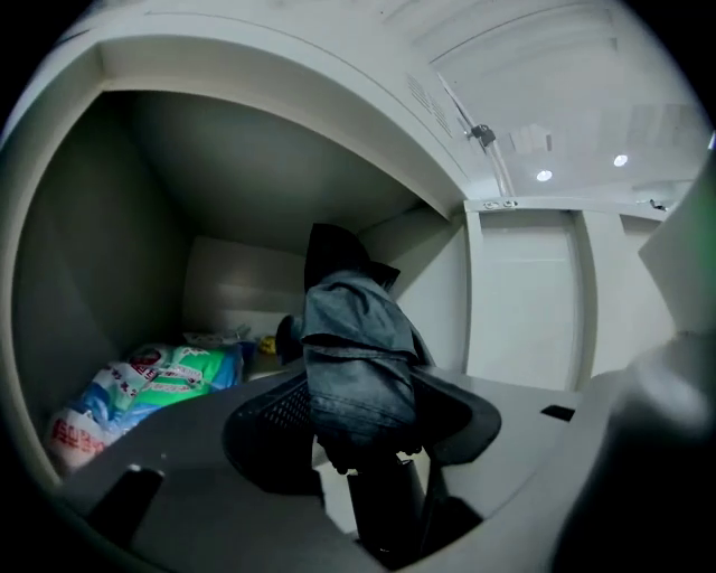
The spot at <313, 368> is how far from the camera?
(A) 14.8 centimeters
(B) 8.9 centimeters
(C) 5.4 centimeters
B

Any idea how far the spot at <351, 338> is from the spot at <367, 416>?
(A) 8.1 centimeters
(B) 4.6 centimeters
B

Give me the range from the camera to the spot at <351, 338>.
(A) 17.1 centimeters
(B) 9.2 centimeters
B

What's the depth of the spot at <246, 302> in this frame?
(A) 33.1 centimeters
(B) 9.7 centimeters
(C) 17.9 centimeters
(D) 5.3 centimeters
A

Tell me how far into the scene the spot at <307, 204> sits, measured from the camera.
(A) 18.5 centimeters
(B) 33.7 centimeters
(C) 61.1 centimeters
A

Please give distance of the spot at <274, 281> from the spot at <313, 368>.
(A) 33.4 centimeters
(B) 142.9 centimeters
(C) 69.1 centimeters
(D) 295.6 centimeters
A

